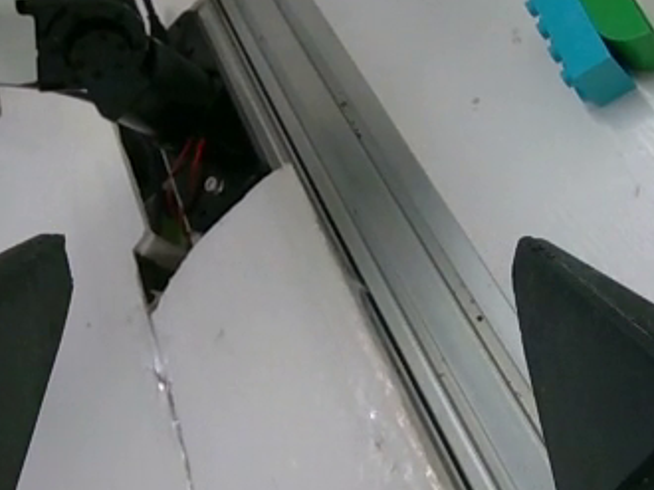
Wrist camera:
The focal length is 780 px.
What is the fingertip distance to the lego at <599, 80> in metres? No need to be exact. 0.25
